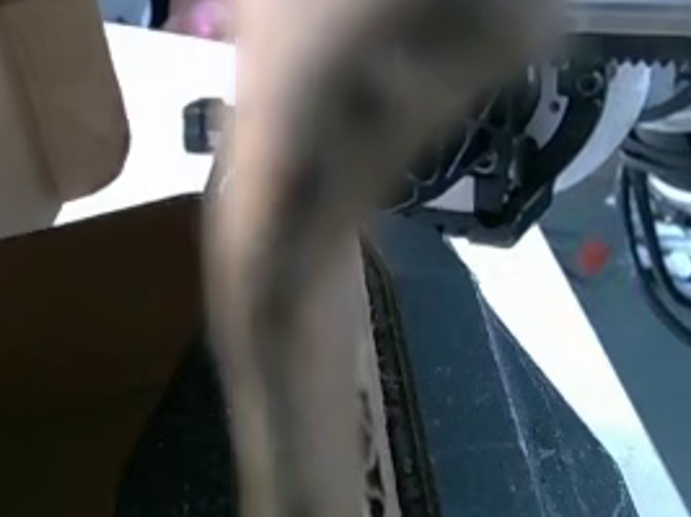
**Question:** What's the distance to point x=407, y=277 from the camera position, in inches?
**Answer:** 3.0 in.

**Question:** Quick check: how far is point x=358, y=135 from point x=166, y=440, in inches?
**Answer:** 1.0 in.

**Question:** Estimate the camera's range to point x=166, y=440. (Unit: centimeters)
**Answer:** 6.9 cm.

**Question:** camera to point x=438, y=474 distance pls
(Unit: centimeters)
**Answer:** 6.5 cm.

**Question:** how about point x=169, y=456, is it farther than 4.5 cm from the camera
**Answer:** Yes.

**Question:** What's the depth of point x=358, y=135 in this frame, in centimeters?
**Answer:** 6.3 cm.

